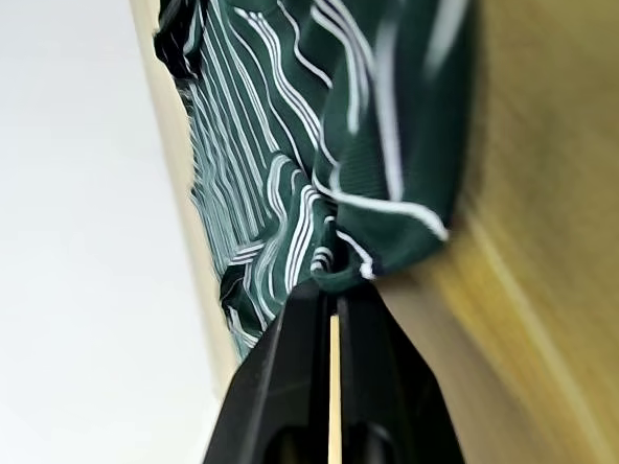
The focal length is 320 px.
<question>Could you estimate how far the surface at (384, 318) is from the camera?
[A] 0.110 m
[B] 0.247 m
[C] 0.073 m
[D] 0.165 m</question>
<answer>[C]</answer>
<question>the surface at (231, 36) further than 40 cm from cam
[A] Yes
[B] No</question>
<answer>[B]</answer>
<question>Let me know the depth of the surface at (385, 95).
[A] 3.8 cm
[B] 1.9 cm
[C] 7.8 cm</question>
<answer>[C]</answer>
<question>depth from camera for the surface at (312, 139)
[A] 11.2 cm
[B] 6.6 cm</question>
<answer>[A]</answer>
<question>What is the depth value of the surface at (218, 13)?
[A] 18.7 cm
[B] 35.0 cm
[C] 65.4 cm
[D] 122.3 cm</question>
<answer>[A]</answer>
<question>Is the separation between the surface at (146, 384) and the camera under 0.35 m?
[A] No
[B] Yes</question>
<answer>[A]</answer>
